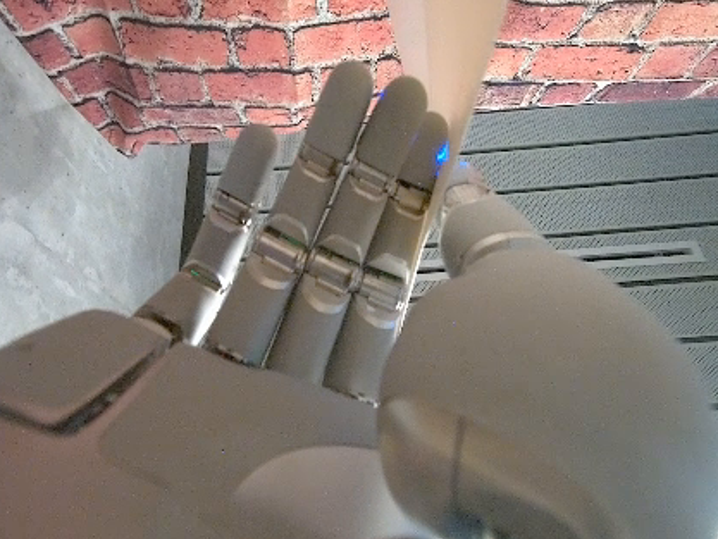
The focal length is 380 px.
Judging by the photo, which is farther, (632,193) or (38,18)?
(632,193)

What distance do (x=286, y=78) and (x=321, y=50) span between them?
2.85 inches

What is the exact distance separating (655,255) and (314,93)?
1.200m

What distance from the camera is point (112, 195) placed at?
94.4 centimetres

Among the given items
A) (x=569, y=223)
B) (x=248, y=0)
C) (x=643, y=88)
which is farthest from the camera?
(x=569, y=223)

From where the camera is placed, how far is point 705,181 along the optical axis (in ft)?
4.571

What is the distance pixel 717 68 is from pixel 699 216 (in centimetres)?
77.1

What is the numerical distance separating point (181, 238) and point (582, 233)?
1374 millimetres

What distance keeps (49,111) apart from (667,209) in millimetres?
1743

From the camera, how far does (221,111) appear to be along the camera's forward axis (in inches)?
27.73

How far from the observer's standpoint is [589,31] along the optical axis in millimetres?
688

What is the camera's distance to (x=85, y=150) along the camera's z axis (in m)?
0.843

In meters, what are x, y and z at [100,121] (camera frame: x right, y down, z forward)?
(-0.528, -0.279, 0.734)

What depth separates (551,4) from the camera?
25.20 inches

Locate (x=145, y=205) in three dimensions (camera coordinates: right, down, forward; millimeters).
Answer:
(-661, -181, 1117)

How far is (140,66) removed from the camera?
0.630 m

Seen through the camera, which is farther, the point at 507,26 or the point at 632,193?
the point at 632,193

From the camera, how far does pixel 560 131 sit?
4.727 feet

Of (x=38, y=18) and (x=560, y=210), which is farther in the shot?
(x=560, y=210)

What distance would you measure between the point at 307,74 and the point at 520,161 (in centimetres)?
98.3

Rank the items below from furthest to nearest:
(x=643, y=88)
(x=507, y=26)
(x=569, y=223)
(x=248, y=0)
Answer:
(x=569, y=223), (x=643, y=88), (x=507, y=26), (x=248, y=0)

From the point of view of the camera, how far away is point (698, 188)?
138.6 cm

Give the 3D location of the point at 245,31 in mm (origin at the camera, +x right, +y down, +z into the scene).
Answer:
(-178, -337, 586)
